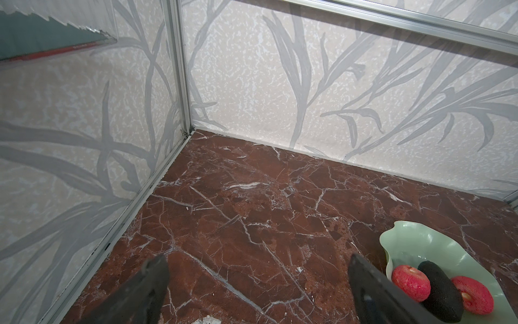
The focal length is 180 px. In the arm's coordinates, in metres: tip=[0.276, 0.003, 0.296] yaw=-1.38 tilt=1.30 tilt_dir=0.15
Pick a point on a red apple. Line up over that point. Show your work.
Red apple: pixel (409, 278)
Going straight down, the gripper lands: below the picture
Error right in the picture ~ 0.333 m
Error up in the picture ~ 0.076 m
Picture right, in the arm's axes = (cos(yaw), sin(yaw)) = (cos(-1.38), sin(-1.38)) = (0.190, -0.982)
Picture up, in the arm's axes = (-sin(yaw), cos(yaw)) = (0.982, 0.190)
Move = error right * picture right + error up * picture up = 0.333 * (0.190, -0.982) + 0.076 * (0.982, 0.190) = (0.138, -0.313) m
Target = tip + move = (0.276, 0.003) + (0.138, -0.313) = (0.414, -0.310) m
Length of the move = sqrt(0.138**2 + (-0.313)**2) = 0.342 m
Lined up before moving (within 0.02 m)? 0.342 >= 0.02, so no
